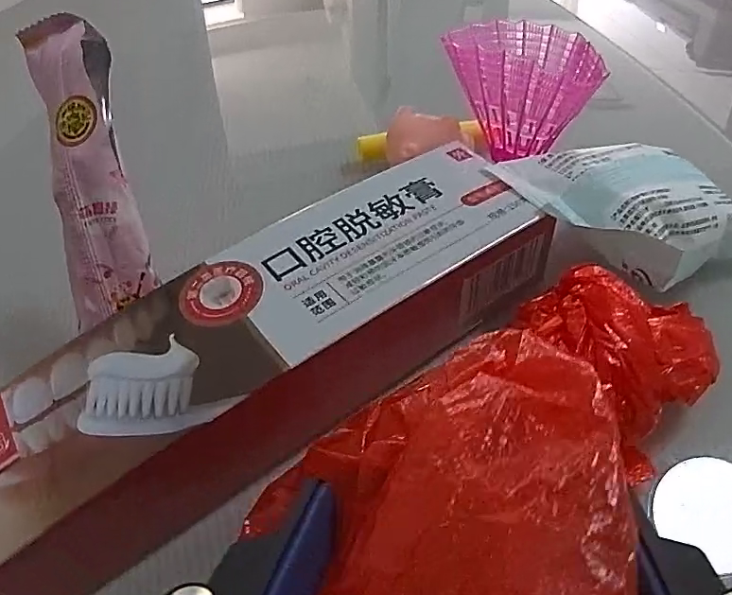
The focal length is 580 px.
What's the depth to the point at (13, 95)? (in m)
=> 0.420 meters
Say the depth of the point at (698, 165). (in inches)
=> 10.5 inches
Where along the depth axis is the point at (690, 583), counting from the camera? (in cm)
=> 7.0 centimeters
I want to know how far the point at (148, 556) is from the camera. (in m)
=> 0.147 meters
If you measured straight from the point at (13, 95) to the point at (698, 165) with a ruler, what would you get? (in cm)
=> 52.3 centimeters
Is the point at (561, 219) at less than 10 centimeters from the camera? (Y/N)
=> N
